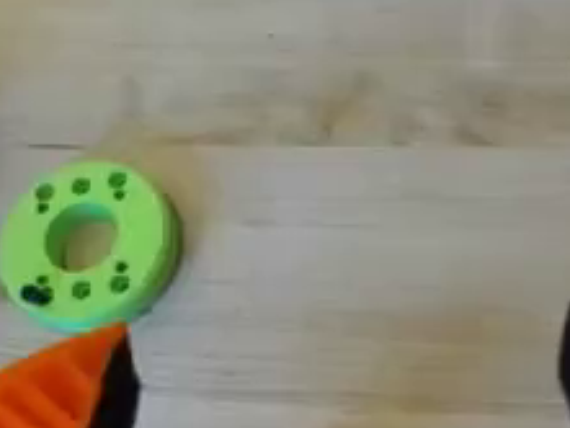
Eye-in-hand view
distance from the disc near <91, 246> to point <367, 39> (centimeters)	18.3
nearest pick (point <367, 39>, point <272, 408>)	point <272, 408>
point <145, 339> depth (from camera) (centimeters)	46.3
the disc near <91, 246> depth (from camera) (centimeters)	48.6
